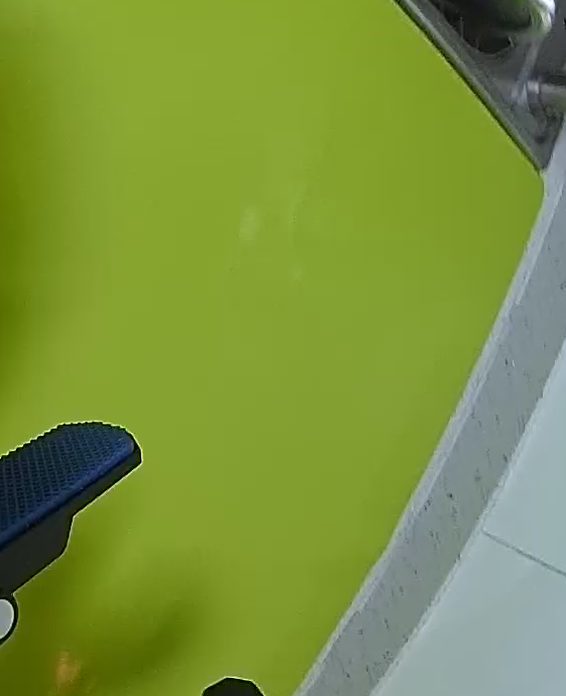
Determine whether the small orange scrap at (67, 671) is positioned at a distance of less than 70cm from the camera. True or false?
true
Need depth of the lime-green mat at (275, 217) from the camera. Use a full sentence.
The lime-green mat at (275, 217) appears at a camera distance of 32.3cm.
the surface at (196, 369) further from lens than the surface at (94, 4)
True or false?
true
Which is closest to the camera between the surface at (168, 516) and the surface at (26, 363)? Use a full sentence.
For the surface at (168, 516) versus the surface at (26, 363), closer to the camera is the surface at (26, 363).
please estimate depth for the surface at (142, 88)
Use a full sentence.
The surface at (142, 88) sits 24.8cm from the camera.
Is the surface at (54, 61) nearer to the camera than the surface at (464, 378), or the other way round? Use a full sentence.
Checking the surface at (464, 378) against the surface at (54, 61), the one with less depth is the surface at (54, 61).
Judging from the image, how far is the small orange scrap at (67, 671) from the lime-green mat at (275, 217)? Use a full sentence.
The small orange scrap at (67, 671) and the lime-green mat at (275, 217) are 32.5cm apart.
